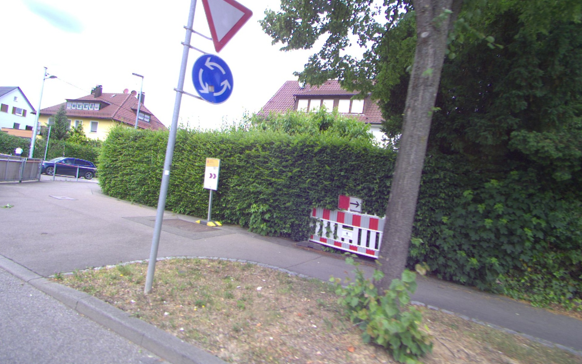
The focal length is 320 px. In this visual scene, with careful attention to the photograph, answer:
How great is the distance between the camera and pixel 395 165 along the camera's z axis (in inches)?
129

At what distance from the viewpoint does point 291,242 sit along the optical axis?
811 centimetres

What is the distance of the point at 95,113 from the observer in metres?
40.4

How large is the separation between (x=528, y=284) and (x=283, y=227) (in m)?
5.18

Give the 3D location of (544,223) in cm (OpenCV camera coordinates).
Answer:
(428, 68, 536)

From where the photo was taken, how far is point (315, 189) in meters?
7.65

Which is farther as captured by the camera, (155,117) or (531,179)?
(155,117)

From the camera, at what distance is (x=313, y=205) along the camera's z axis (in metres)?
7.73

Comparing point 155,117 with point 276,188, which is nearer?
point 276,188

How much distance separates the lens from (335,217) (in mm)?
7424

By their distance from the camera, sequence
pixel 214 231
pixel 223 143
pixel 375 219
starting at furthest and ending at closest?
pixel 223 143 > pixel 214 231 > pixel 375 219

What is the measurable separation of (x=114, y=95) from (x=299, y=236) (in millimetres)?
48228

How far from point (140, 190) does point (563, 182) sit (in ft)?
37.0

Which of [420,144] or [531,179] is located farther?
[531,179]

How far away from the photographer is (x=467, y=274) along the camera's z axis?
6.01 meters

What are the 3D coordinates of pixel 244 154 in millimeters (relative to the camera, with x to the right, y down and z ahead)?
(-1322, -751, 8842)

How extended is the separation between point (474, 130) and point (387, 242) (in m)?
3.79

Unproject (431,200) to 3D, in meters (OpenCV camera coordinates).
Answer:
(2.83, 0.36, 6.37)

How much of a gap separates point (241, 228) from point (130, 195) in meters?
5.43

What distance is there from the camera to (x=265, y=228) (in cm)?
829

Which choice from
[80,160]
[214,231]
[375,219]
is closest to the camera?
[375,219]

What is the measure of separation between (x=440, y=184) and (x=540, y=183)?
1.56m

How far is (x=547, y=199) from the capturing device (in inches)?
213
